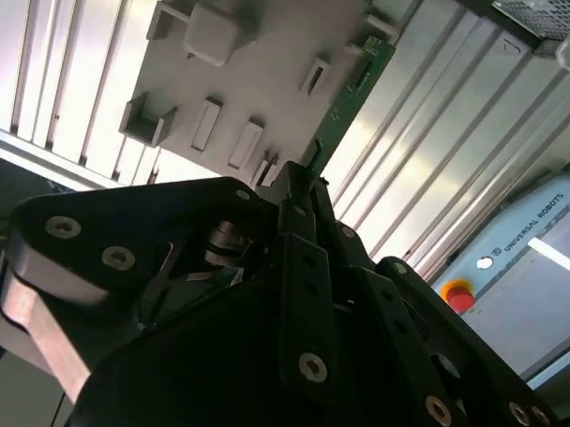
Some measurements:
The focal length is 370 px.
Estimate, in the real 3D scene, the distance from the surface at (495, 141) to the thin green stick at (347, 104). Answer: 30.1 cm
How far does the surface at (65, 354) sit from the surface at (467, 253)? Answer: 43.4 cm
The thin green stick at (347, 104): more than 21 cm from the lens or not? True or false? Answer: false
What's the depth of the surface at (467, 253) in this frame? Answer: 42.4 cm
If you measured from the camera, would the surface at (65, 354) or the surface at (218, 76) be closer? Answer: the surface at (65, 354)
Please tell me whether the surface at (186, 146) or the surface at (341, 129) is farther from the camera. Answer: the surface at (186, 146)
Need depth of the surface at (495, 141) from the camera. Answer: 38.9 cm
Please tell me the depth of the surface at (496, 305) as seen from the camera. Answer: 45.9 cm
